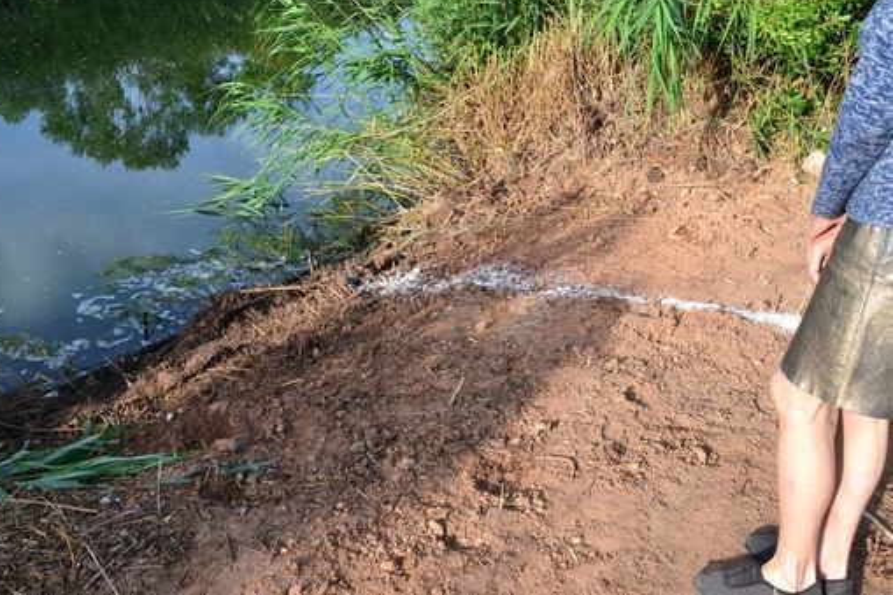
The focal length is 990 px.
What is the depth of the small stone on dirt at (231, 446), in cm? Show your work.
Endpoints: (211, 447), (247, 444)
Real size ≈ 9.8 cm
Size in the image = √((247 - 211)² + (447 - 444)²) = 36 px
Distance from the camera = focal length · real size / size in the image = 990 · 9.8 / 36 = 269.5 cm
